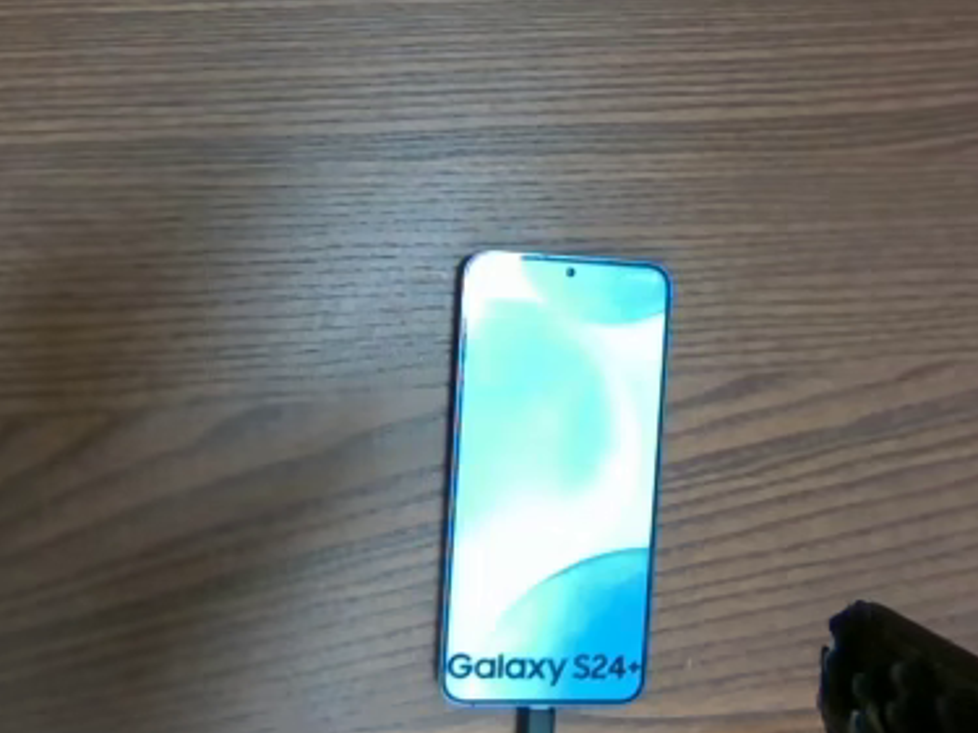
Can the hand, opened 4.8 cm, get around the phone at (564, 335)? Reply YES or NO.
NO
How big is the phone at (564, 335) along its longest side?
~15.8 cm
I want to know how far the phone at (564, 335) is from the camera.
~29.4 cm
